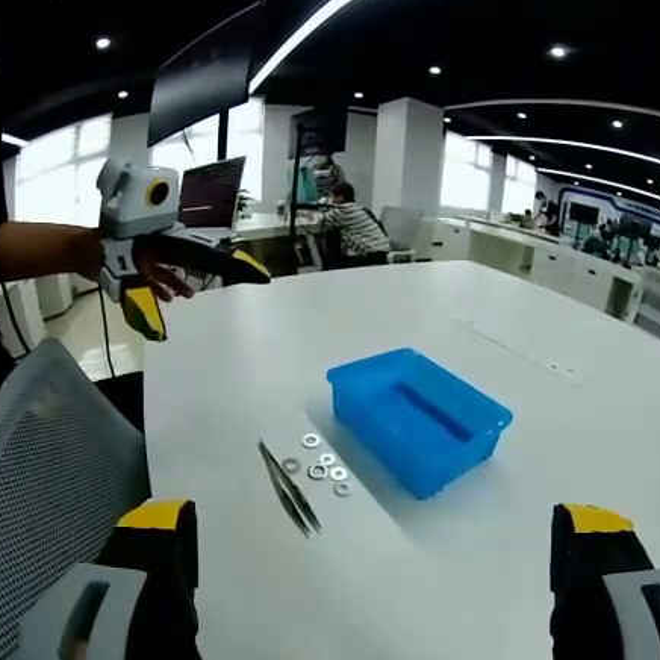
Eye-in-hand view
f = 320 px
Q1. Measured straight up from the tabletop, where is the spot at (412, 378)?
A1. about 2.0 cm

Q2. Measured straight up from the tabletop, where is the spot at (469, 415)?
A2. about 2.3 cm

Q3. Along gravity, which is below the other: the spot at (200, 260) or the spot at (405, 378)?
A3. the spot at (405, 378)

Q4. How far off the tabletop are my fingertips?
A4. about 11.9 cm

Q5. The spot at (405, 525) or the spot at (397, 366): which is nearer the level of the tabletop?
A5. the spot at (405, 525)

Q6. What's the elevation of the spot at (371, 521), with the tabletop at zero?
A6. about 0.0 cm

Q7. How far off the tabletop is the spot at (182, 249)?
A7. about 19.1 cm

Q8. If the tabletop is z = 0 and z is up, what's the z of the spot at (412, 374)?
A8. about 2.5 cm

